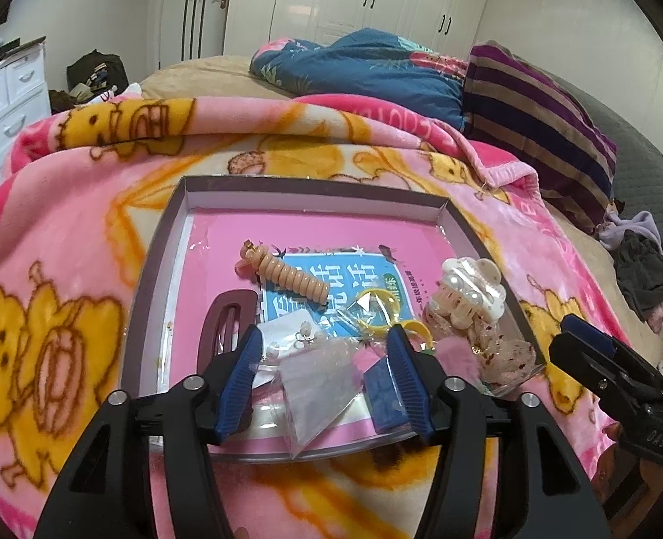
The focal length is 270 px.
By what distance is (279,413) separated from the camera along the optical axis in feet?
0.47

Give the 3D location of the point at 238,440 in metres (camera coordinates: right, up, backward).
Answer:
(-0.054, -0.100, -0.129)

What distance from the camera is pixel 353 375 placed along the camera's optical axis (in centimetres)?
17.0

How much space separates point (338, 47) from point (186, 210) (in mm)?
605

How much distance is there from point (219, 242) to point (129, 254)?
0.284 feet

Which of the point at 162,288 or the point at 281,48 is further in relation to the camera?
the point at 281,48

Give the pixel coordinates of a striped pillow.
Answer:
(538, 117)

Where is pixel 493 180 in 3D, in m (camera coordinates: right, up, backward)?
(0.323, 0.175, -0.449)

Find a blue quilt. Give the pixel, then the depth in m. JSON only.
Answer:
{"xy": [358, 68], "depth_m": 0.493}

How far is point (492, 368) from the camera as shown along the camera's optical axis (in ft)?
0.54

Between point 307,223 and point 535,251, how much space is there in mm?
359

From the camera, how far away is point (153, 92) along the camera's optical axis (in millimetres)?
510

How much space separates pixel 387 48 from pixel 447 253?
540 millimetres

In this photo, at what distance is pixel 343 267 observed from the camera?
0.24 m

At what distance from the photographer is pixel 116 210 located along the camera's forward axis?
217mm

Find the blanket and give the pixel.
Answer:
[59,258]

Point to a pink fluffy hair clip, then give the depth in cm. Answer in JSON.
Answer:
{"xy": [453, 353], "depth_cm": 15.0}

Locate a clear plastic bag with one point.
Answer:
(319, 381)

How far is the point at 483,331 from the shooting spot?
19.8 cm

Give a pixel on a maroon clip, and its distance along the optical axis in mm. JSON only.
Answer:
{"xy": [224, 332], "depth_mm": 162}

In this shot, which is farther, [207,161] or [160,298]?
[207,161]

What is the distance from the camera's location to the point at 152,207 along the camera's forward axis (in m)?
0.23

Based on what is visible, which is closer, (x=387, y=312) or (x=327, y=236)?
(x=387, y=312)
